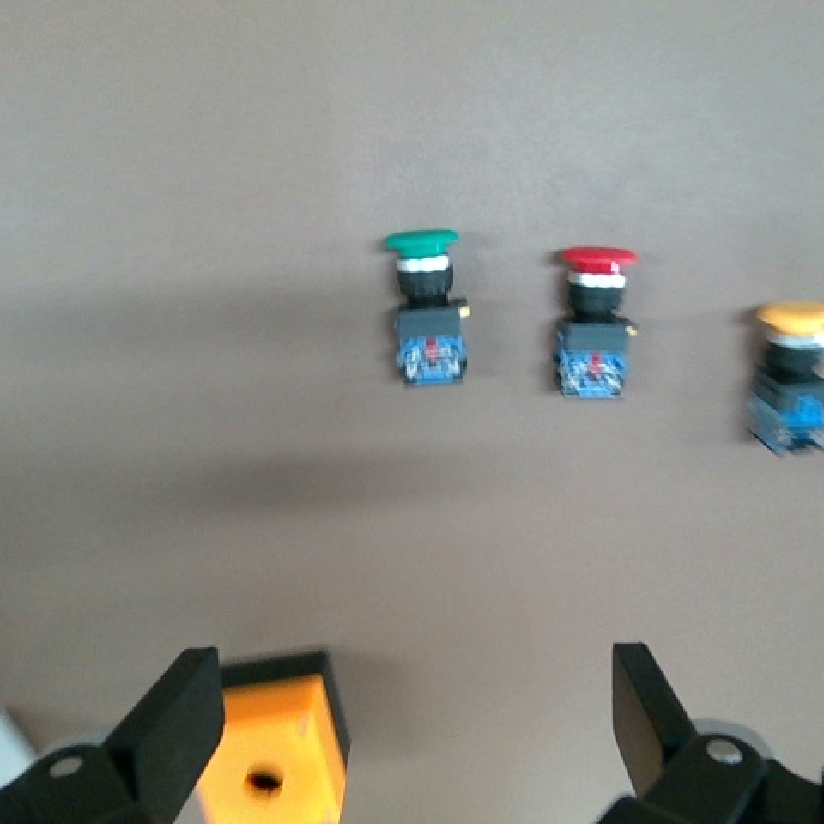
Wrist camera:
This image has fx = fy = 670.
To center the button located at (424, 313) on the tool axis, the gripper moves 0.2 inches to the left and 3.6 inches up.
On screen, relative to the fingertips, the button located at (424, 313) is higher.
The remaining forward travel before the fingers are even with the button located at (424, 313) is 7.4 inches.
